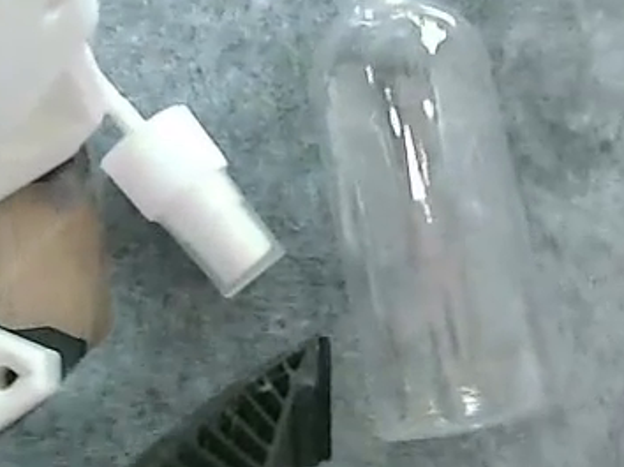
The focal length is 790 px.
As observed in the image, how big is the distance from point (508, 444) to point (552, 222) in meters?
0.057

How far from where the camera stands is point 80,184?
0.630ft

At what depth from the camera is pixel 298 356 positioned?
0.429 ft

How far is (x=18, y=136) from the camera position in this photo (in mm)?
154

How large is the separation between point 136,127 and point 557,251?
10.6 centimetres

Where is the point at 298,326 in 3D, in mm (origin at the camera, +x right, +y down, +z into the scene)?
(-3, 22, 189)

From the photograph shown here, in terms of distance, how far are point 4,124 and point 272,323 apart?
86 millimetres

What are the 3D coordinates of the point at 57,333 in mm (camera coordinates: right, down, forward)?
(-55, 22, 183)

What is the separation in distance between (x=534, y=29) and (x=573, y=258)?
64mm

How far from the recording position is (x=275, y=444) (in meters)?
0.111

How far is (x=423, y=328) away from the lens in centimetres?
19.1

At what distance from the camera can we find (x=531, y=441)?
0.188 meters

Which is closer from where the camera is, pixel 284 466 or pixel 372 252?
pixel 284 466

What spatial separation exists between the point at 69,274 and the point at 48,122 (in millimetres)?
44

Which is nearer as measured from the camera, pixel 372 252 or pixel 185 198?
pixel 185 198

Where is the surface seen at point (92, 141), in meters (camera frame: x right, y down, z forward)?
(-0.051, -0.021, 0.194)

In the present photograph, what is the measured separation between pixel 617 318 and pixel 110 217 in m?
0.127

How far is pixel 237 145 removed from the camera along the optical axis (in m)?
0.197

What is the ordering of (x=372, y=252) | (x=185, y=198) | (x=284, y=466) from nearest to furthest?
(x=284, y=466)
(x=185, y=198)
(x=372, y=252)

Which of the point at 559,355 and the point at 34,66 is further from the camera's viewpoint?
the point at 559,355

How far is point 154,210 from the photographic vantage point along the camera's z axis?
0.572 feet

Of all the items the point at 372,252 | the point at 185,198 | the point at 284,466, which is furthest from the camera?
the point at 372,252

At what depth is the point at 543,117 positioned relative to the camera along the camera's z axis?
207 millimetres
